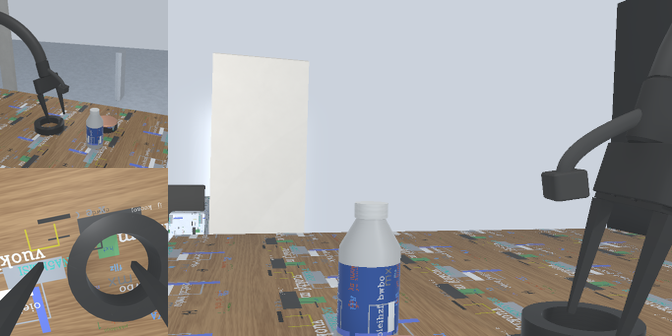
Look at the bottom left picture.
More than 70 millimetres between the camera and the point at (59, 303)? yes
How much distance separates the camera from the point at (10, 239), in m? 0.137 metres
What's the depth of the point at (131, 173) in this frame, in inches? 5.0 inches
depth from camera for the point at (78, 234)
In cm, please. 13.7 centimetres
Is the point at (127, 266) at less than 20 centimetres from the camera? yes
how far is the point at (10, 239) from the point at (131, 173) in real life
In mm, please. 151 millimetres
